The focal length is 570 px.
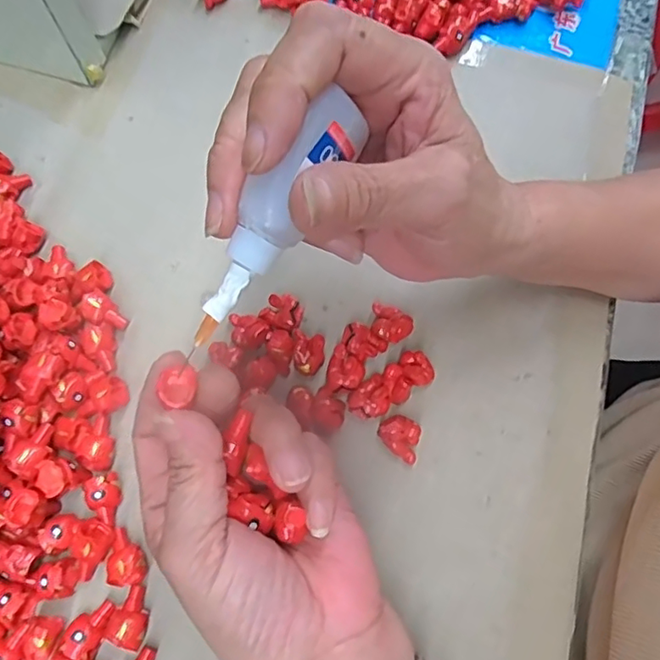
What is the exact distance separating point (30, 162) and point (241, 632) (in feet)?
0.965

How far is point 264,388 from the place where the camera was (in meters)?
0.278

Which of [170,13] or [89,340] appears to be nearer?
[89,340]

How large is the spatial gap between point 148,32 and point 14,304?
20.0 centimetres

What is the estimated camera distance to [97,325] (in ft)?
0.978

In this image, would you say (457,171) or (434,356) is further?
(434,356)

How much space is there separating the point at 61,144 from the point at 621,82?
354 mm

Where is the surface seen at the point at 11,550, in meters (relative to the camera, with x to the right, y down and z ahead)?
(-0.142, 0.099, 0.254)

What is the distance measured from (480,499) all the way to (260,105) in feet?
0.697

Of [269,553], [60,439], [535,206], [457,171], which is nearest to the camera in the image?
[457,171]

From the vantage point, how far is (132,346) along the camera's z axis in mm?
302

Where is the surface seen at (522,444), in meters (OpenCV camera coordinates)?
(0.099, 0.058, 0.290)

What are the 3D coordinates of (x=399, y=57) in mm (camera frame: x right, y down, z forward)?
(21, -84, 174)

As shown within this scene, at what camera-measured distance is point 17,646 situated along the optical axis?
0.251 metres

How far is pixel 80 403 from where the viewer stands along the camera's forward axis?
0.933 ft

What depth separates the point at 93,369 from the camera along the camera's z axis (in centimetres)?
29.5

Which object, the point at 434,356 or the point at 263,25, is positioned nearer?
the point at 434,356

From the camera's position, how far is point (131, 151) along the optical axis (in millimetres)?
337

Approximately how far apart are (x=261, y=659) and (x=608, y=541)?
0.644 ft

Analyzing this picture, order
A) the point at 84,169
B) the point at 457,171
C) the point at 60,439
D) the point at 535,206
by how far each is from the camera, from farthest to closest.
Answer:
the point at 84,169 → the point at 60,439 → the point at 535,206 → the point at 457,171

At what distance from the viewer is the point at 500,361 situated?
0.299 meters

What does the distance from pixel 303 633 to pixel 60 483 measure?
0.135 metres

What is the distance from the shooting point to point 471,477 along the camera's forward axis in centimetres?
28.4
